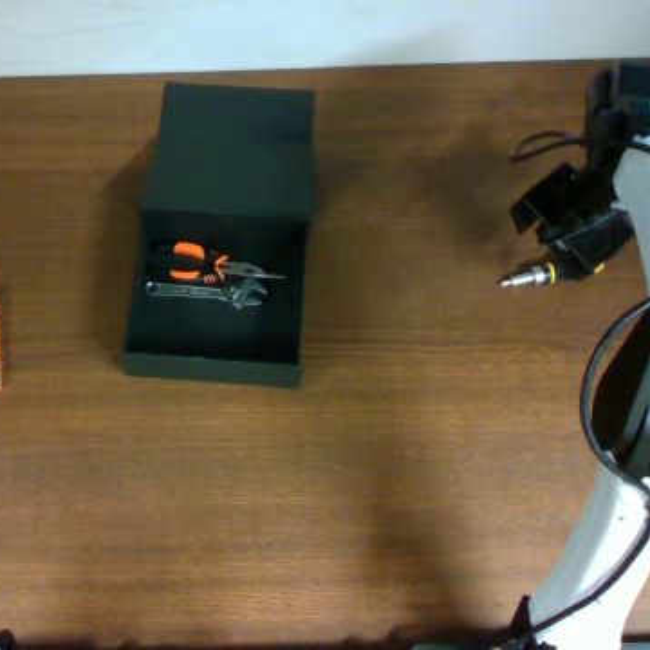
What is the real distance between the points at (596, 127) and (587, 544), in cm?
34.3
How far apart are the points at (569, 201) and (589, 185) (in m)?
0.041
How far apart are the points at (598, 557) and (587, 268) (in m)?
0.323
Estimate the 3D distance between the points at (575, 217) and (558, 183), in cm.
6.4
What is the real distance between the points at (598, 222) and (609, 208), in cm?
3.2
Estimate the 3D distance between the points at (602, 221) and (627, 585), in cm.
34.1
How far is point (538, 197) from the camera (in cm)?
84.1
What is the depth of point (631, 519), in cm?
59.1
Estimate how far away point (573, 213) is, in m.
0.797
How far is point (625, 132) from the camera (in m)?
0.669
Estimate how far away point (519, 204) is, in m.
0.868
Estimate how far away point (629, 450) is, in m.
0.564
